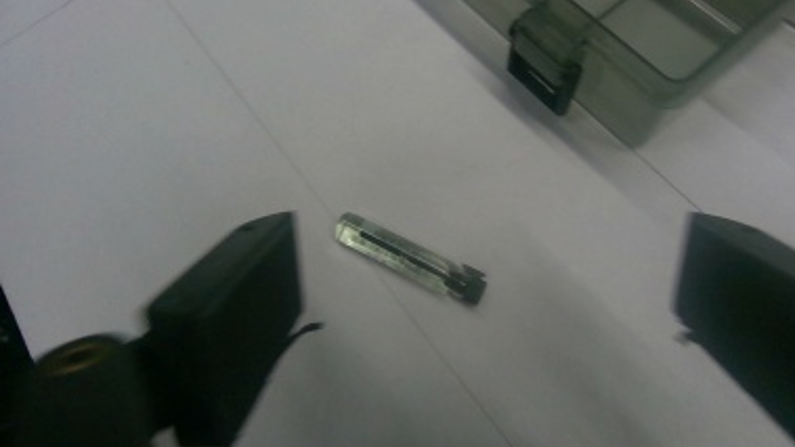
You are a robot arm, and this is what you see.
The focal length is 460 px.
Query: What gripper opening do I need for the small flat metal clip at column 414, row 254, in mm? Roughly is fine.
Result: 12 millimetres
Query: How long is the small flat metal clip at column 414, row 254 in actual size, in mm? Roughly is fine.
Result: 54 millimetres
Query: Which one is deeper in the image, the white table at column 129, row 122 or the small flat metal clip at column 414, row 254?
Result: the white table
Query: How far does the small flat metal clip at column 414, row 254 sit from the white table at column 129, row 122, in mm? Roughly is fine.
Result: 129 millimetres
